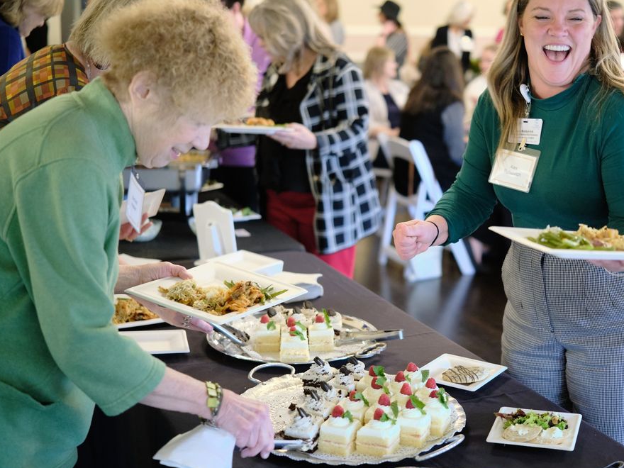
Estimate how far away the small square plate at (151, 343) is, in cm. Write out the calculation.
Endpoints: (120, 334), (186, 331)
Real span ~ 15.3 cm
Span in pixels = sqrt((186 - 120)**2 + (334 - 331)**2) = 66 px
Focal length ~ 830 px
Distance from the camera = focal length * real span / span in pixels = 830 * 15.3 / 66 = 192.4 cm
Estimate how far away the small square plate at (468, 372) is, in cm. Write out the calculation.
Endpoints: (420, 369), (506, 368)
Real span ~ 18.4 cm
Span in pixels = sqrt((506 - 420)**2 + (369 - 368)**2) = 86 px
Distance from the camera = focal length * real span / span in pixels = 830 * 18.4 / 86 = 177.6 cm
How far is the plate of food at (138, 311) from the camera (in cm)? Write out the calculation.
Endpoints: (114, 321), (164, 321)
Real span ~ 12.6 cm
Span in pixels = 164 - 114 = 50 px
Distance from the camera = focal length * real span / span in pixels = 830 * 12.6 / 50 = 209.2 cm
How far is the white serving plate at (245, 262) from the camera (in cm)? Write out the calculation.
Endpoints: (207, 260), (283, 269)
Real span ~ 22.2 cm
Span in pixels = sqrt((283 - 207)**2 + (269 - 260)**2) = 77 px
Distance from the camera = focal length * real span / span in pixels = 830 * 22.2 / 77 = 239.3 cm
